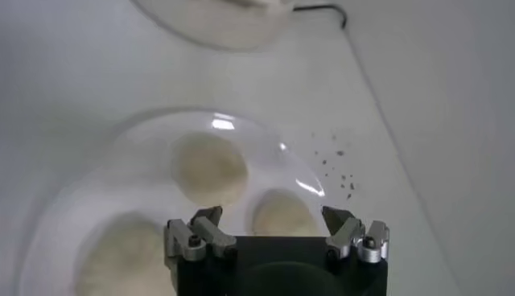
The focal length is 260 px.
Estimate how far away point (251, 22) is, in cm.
36.8
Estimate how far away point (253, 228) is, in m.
0.308
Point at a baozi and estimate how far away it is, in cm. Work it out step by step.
Pixel: (209, 166)
Endpoints: (173, 160), (246, 180)
Apparent size = sqrt((246 - 173)^2 + (180 - 160)^2) = 76 px
Real size: about 8.9 cm
Depth = focal length * real size / apparent size = 260 * 8.9 / 76 = 30.4 cm
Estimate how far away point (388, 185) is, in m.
0.429
